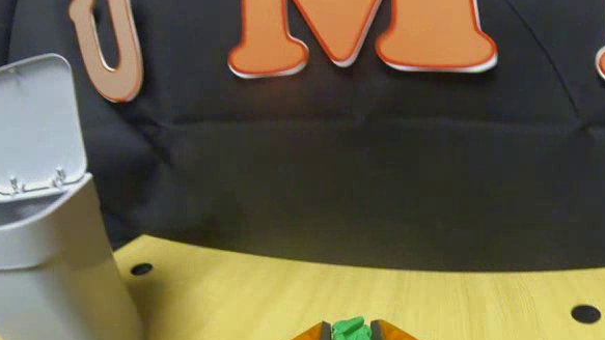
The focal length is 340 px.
Q: From where this photo was taken, how far away is the spot at (498, 161)?
A) 139.6 cm
B) 259.0 cm
C) 40.6 cm
D) 75.3 cm
A: C)
Q: depth from camera for the desktop at (502, 338)
A) 33.2 cm
B) 15.3 cm
C) 7.0 cm
D) 72.2 cm
A: A)
Q: Is the spot at (136, 98) at a shallower depth than the spot at (594, 299)?
A) No
B) Yes
A: A)
Q: Between the spot at (262, 143) and the spot at (416, 147), which is further from where the shot was taken?
A) the spot at (262, 143)
B) the spot at (416, 147)
A: A)
Q: How far does the desktop at (502, 338) sit from the spot at (498, 161)?
A) 28.4 cm
B) 62.6 cm
C) 302.8 cm
D) 137.6 cm
A: A)
Q: How far is the spot at (594, 299) to the spot at (416, 147)?
A) 42.3 cm
B) 81.3 cm
A: A)
